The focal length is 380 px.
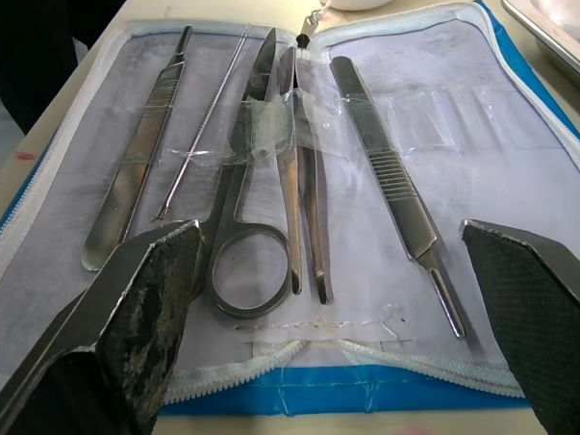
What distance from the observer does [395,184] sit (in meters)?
0.11

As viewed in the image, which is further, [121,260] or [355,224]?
[355,224]

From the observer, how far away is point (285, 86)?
140 millimetres

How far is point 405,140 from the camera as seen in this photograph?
0.390 ft

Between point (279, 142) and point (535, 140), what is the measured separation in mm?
79

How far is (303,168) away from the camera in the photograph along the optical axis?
113mm

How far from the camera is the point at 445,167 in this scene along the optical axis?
0.11 m

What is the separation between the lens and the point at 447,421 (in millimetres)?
76

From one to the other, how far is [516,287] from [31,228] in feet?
0.41

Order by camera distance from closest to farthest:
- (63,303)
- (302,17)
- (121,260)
(121,260) → (63,303) → (302,17)

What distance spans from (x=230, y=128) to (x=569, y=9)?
16.3cm

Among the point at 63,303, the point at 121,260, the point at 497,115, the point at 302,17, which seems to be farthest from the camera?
the point at 302,17

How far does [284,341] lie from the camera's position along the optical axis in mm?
84

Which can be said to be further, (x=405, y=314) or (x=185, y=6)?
(x=185, y=6)

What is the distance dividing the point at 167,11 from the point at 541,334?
0.756ft

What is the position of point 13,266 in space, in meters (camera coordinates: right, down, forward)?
(-0.073, 0.013, 0.099)

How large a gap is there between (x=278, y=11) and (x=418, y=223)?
15.4 centimetres

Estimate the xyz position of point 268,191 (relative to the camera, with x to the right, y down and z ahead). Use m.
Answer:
(-0.006, -0.008, 0.109)

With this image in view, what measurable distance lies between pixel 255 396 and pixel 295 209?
4.8cm

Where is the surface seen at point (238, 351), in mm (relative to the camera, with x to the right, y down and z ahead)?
(-11, 30, 84)

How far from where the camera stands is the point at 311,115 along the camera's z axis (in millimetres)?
128

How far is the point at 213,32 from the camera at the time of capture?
172mm

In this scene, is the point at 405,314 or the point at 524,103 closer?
the point at 405,314
